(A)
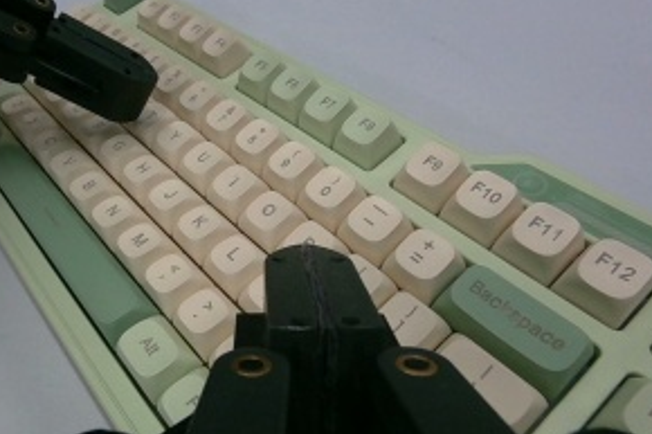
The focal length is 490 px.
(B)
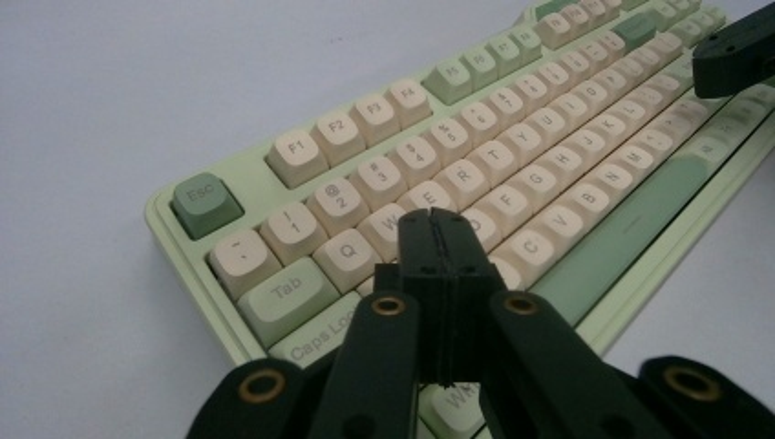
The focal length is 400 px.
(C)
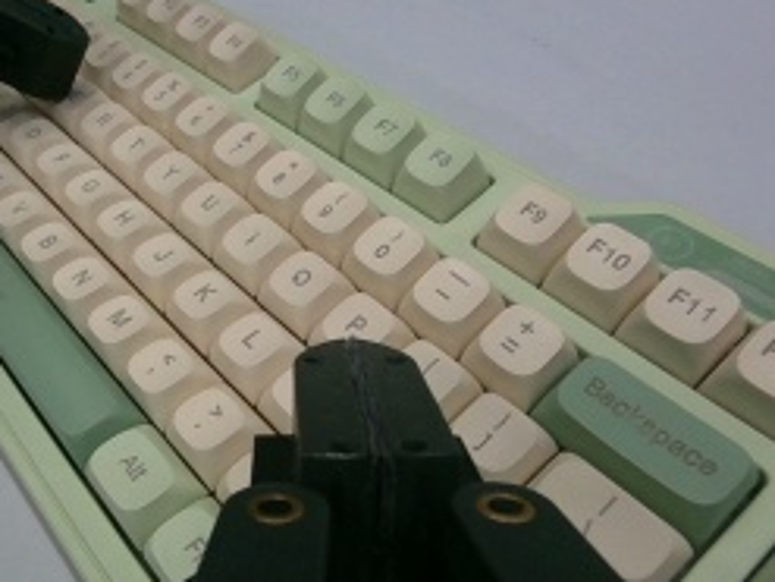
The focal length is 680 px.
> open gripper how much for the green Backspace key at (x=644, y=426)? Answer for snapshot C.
0.018 metres
